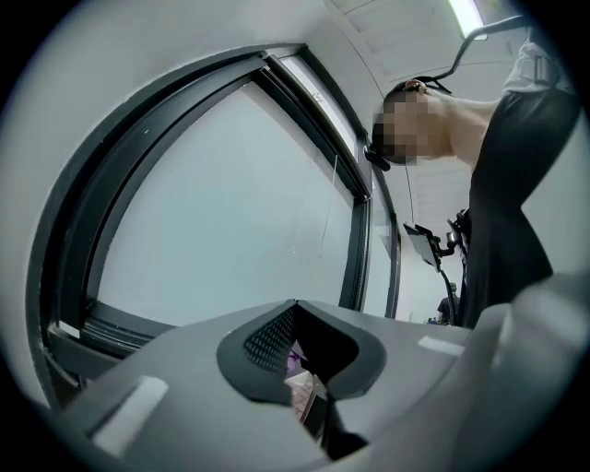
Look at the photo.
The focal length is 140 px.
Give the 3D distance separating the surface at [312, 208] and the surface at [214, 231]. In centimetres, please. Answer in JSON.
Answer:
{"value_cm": 33.1}
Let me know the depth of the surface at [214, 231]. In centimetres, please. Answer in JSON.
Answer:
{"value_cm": 25.7}
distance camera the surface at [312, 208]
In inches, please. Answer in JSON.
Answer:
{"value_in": 19.2}
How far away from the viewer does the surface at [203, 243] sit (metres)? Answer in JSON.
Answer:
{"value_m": 0.240}
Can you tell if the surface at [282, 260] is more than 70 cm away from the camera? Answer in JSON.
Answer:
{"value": false}
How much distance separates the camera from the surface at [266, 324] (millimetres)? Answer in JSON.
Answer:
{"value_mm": 71}
